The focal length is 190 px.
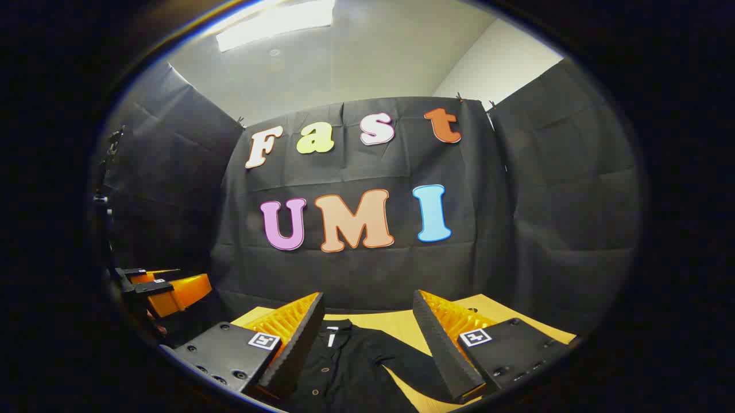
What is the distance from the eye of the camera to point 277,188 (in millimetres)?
954

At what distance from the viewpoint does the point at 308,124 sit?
995 millimetres

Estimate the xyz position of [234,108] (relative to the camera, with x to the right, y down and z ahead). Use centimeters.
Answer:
(-133.4, -135.8, 122.8)

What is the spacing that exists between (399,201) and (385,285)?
44.6 centimetres

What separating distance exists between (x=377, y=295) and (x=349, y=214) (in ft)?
1.470

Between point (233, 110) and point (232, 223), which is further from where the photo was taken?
point (233, 110)

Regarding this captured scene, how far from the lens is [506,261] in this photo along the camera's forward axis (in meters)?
0.743

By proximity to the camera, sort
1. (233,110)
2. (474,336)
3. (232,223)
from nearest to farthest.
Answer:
(474,336) < (232,223) < (233,110)

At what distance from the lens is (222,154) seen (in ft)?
3.011

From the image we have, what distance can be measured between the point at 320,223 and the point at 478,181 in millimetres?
823

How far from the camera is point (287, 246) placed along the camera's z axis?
0.905 meters

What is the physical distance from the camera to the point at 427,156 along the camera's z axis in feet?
2.857

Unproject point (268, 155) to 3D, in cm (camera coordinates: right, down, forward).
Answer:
(-59.0, -48.9, 99.2)

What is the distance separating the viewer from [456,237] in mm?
804

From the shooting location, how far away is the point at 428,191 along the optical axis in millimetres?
852

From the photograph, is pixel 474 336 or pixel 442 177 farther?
pixel 442 177

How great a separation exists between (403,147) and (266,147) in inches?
32.90

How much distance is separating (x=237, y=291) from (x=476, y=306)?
4.211 feet

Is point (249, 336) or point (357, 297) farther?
point (357, 297)

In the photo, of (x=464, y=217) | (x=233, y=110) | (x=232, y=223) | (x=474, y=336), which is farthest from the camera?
(x=233, y=110)

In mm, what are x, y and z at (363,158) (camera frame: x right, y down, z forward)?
(-3, -386, 918)

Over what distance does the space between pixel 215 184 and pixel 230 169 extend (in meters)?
0.172

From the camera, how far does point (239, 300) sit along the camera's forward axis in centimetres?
89.0
